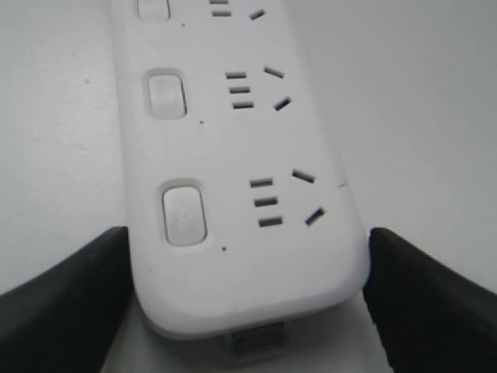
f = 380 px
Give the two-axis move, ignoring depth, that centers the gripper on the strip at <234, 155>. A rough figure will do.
Left 6 mm, up 33 mm.
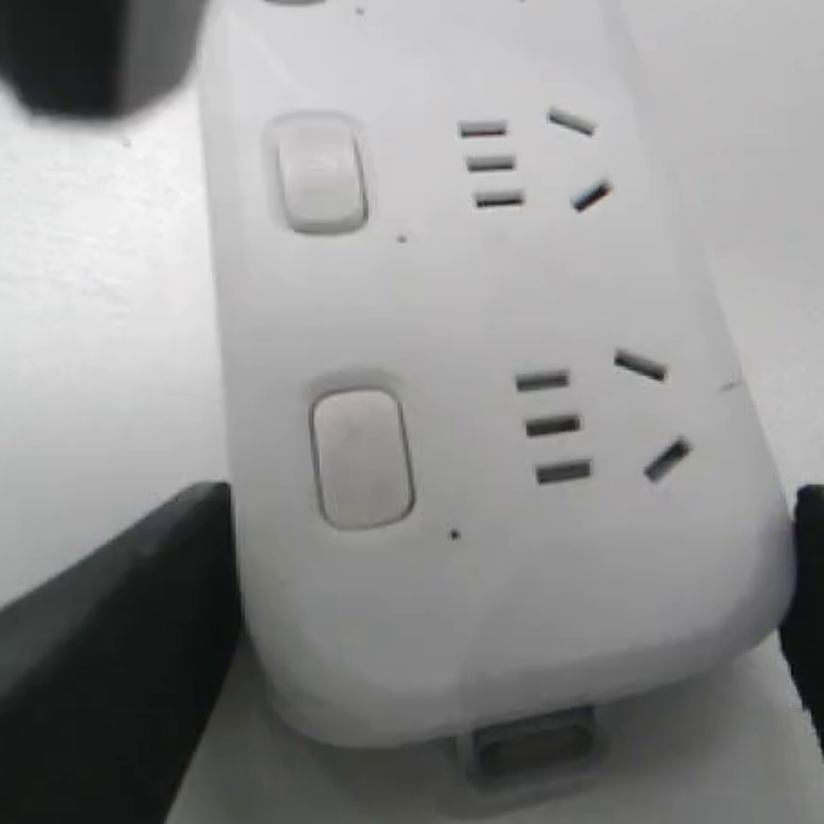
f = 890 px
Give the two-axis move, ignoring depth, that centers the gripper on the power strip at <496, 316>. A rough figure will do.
Left 3 mm, up 33 mm.
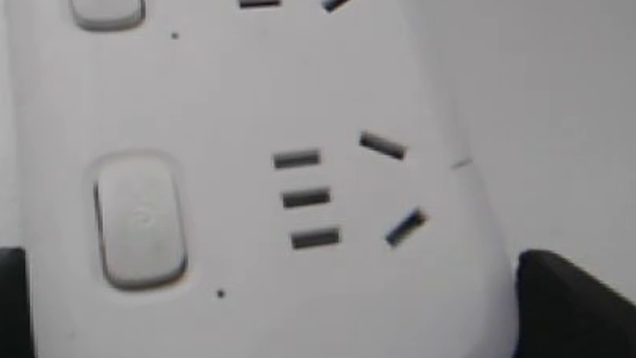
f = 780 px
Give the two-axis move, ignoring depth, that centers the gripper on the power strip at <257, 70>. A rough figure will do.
Left 3 mm, up 37 mm.
